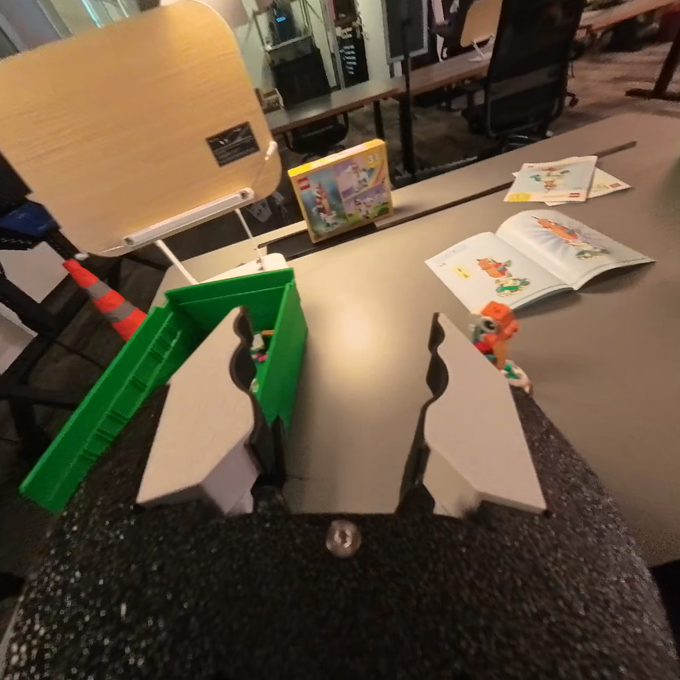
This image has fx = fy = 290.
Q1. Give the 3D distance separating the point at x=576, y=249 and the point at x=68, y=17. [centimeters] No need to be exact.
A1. ~618 centimeters

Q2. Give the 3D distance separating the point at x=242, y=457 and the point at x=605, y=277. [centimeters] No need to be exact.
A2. ~50 centimeters

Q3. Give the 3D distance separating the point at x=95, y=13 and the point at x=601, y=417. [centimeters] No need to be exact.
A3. ~689 centimeters

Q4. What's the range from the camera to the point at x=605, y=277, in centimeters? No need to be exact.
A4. ~38 centimeters

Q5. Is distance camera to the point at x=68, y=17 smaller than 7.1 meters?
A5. yes

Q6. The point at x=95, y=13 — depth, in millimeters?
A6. ~3935 millimeters

